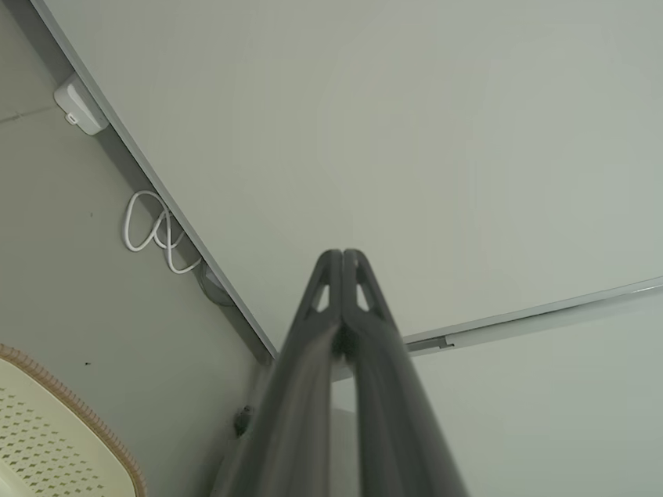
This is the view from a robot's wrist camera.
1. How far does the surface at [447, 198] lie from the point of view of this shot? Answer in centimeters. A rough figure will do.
72
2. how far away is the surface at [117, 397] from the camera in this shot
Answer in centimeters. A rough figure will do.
63
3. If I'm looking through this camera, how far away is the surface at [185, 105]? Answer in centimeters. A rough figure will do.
67
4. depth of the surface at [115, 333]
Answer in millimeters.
663
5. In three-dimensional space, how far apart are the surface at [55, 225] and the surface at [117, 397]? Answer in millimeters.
290
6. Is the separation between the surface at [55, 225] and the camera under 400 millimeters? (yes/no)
No
